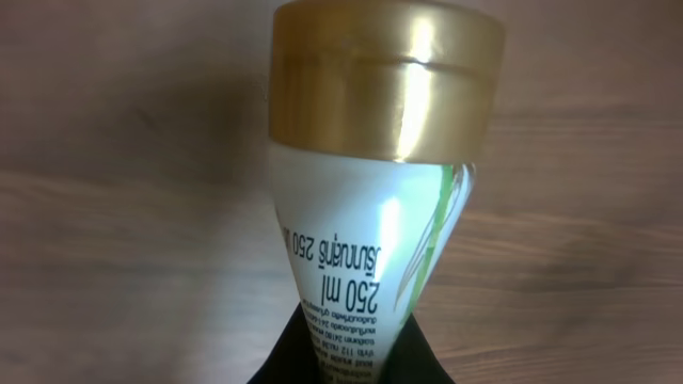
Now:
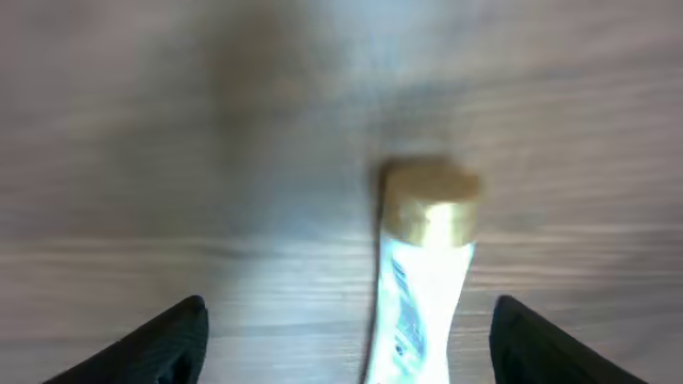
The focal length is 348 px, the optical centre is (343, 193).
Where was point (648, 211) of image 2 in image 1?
[582, 207]
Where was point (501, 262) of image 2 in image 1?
[490, 235]
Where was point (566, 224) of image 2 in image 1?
[533, 211]
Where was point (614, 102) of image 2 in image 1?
[565, 131]
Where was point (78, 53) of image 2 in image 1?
[251, 55]
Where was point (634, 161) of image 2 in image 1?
[575, 171]
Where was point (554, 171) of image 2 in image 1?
[528, 172]
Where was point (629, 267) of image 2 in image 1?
[570, 247]
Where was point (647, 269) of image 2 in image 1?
[581, 250]
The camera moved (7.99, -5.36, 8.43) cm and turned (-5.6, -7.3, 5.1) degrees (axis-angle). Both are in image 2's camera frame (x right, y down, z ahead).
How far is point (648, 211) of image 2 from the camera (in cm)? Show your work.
Same point in image 1: (582, 207)
Lens distortion: small
Without the rotation = (582, 207) rotated by (5.6, 7.3, -5.1) degrees = (654, 147)
Parallax in y = 147 - 211 = -64 px
Pixels from centre = 147 - 193 = -46 px
Depth = (focal length × move down - pixels from centre × move ahead) / parallax = (348 × (-5.36) - (-46) × 8.43) / (-64) = (-1865.28 - (-387.78)) / (-64) = -1477.5 / (-64) = 23.1 cm
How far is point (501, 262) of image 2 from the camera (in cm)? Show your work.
Same point in image 1: (490, 235)
Lens distortion: small
Without the rotation = (490, 235) rotated by (5.6, 7.3, -5.1) degrees = (546, 186)
Parallax in y = 186 - 262 = -76 px
Pixels from centre = 186 - 193 = -7 px
Depth = (focal length × move down - pixels from centre × move ahead) / parallax = (348 × (-5.36) - (-7) × 8.43) / (-76) = (-1865.28 - (-59.01)) / (-76) = -1806.27 / (-76) = 23.8 cm
